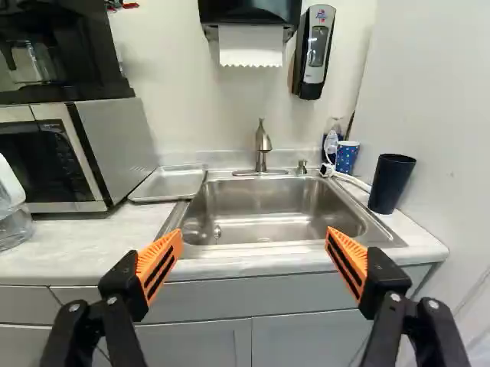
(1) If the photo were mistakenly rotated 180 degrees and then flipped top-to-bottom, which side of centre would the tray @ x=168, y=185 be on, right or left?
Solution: Right
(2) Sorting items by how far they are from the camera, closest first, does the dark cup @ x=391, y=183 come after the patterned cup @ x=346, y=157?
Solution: No
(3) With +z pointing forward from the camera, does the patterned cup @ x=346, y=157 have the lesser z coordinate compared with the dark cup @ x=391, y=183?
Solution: No
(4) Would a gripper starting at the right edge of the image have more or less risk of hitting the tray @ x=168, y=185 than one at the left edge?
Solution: Less
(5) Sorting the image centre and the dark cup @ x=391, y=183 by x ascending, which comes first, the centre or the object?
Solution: The centre
